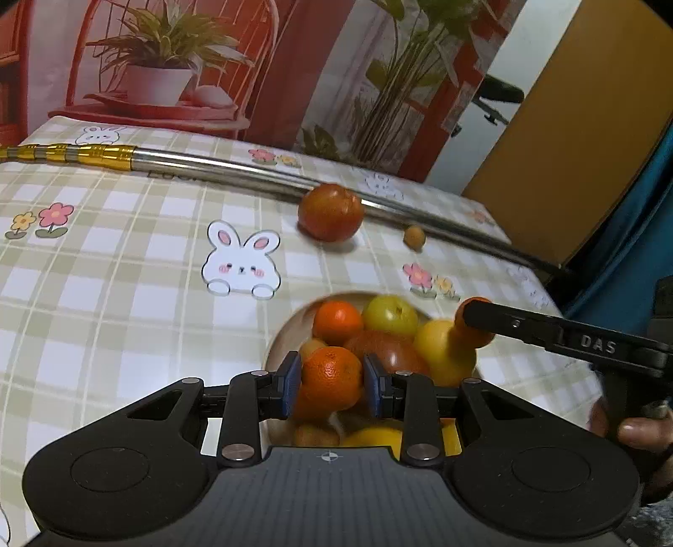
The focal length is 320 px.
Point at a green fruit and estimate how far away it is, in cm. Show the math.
Location: (389, 312)
Edges: (364, 309), (418, 319)
Apparent size = √((418 − 364)² + (319 − 309)²) = 55 px
Real size ≈ 4.5 cm
Distance from the camera = focal length × real size / apparent size = 320 × 4.5 / 55 = 26.2 cm
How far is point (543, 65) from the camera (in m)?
0.801
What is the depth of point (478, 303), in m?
0.200
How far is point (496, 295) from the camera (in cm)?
40.8
